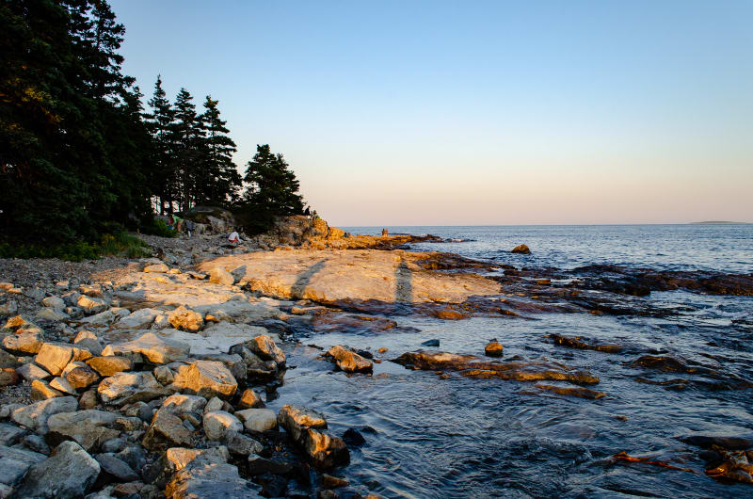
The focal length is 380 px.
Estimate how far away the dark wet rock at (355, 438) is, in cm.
577.0
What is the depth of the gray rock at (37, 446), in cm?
448.8
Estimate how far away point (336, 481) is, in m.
4.664
